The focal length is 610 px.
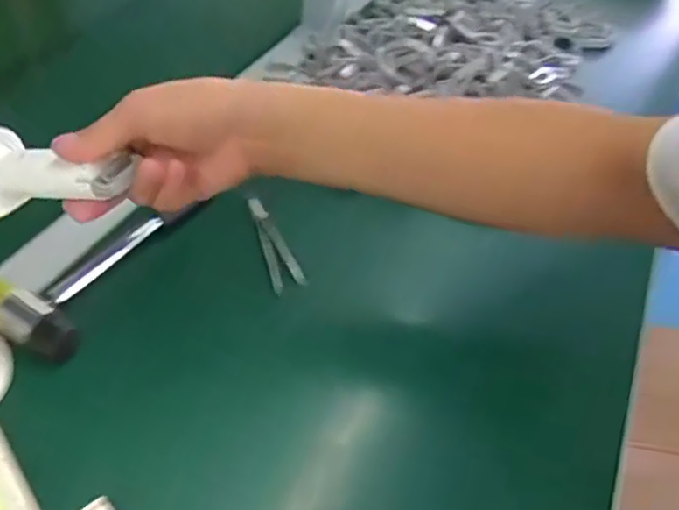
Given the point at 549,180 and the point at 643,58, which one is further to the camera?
the point at 643,58

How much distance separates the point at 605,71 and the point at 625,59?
0.03 meters

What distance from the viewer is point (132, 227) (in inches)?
18.67

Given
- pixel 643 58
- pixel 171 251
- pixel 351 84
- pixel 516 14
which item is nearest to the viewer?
pixel 171 251

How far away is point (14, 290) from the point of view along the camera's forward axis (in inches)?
15.34

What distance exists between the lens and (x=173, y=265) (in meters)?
0.49

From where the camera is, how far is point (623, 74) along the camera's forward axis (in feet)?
3.57

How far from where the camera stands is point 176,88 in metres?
0.35

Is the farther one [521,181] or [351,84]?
[351,84]

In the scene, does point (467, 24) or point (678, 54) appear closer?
point (467, 24)

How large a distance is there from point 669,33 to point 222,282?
2.981 ft

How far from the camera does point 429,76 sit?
2.254 feet

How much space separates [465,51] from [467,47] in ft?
0.05

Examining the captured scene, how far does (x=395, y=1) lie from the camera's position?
86.4 cm

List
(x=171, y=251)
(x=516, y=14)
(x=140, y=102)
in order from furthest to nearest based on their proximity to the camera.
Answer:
(x=516, y=14), (x=171, y=251), (x=140, y=102)

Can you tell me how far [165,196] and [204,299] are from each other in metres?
0.15

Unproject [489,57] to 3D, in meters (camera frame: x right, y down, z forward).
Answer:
(0.169, -0.227, 0.726)

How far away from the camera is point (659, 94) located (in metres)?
1.18

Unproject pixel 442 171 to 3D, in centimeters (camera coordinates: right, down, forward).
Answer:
(6.1, -5.1, 37.9)

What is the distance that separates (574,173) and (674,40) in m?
0.84

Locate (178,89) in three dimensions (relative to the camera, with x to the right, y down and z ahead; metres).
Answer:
(-0.096, -0.098, 0.355)

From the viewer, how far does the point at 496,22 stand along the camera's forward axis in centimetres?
80.5

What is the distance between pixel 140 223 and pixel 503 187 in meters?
0.27
